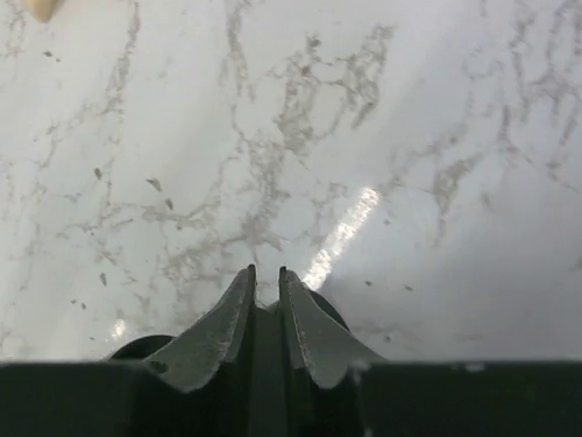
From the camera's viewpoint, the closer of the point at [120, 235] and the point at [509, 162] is the point at [509, 162].
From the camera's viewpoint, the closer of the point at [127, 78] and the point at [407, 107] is the point at [407, 107].
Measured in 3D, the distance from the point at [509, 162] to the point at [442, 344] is 10 cm.
